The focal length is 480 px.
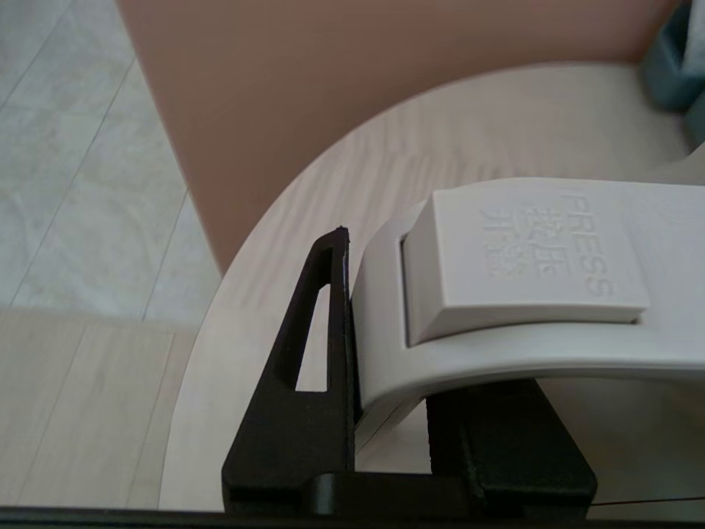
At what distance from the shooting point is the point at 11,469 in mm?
905

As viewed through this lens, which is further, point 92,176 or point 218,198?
point 92,176

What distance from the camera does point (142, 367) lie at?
3.331ft

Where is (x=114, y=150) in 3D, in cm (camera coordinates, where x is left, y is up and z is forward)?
(66.3, 32.0, 132.2)

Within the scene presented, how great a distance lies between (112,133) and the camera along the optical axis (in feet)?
4.443

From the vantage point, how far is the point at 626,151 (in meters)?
0.361

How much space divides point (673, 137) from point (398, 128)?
0.703 ft

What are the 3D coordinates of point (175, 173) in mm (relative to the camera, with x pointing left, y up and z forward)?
(479, 247, 1291)

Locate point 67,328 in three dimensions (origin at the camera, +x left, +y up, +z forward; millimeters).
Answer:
(637, -144, 1048)

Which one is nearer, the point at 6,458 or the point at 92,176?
the point at 6,458

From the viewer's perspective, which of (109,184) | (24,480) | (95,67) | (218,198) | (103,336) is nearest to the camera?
(218,198)

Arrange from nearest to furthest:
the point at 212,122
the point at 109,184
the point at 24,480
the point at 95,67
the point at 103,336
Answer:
the point at 212,122 → the point at 24,480 → the point at 103,336 → the point at 109,184 → the point at 95,67

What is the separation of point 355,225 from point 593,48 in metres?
0.271

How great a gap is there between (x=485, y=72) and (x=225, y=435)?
1.213 ft

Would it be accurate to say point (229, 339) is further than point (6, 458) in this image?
No

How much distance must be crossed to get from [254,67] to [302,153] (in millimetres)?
114

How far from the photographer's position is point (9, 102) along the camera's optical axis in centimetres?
139.5

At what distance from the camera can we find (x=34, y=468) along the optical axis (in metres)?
0.909

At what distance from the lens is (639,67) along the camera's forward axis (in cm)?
40.4

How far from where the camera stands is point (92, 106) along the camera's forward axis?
4.611 ft

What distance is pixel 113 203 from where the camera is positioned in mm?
1226

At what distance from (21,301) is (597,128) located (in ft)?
3.923

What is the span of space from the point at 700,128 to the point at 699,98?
0.076ft
